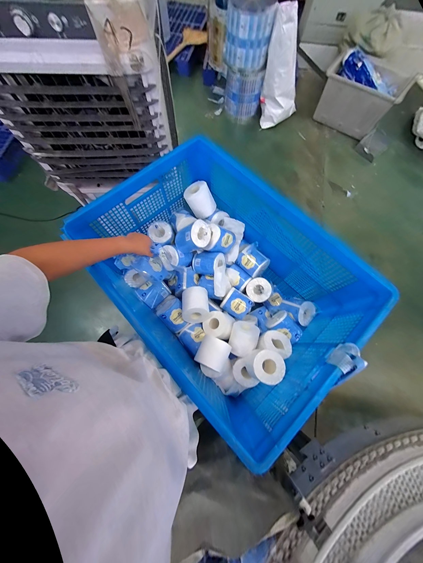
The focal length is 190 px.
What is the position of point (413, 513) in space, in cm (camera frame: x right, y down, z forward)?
(55.1, 63.3, 52.5)

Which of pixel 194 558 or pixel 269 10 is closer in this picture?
pixel 194 558

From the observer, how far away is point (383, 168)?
1998 millimetres

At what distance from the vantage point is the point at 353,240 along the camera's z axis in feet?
5.735

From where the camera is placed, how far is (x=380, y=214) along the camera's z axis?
1.767 m

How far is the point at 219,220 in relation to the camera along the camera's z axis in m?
0.828

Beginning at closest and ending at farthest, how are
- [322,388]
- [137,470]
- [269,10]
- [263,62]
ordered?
1. [137,470]
2. [322,388]
3. [269,10]
4. [263,62]

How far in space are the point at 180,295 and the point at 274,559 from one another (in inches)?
31.59

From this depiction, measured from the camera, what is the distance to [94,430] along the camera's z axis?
0.204 m

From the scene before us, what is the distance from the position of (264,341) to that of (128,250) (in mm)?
559

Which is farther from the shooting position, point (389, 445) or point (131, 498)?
point (389, 445)

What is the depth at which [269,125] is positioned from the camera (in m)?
2.146

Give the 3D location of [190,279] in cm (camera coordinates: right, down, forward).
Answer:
(-8.9, -0.7, 83.0)

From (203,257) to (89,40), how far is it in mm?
747

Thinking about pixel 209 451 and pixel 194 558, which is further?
pixel 209 451

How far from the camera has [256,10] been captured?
156.5 centimetres

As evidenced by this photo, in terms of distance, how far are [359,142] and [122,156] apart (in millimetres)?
2473

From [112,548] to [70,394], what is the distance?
0.136 m

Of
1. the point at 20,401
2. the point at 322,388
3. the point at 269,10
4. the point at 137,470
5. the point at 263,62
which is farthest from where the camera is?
the point at 263,62

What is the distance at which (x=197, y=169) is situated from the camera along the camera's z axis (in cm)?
75.1

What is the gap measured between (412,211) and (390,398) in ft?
5.577

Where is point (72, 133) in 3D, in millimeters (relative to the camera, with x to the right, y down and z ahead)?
(-600, -636, 830)

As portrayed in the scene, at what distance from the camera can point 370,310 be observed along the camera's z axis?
1.704 ft
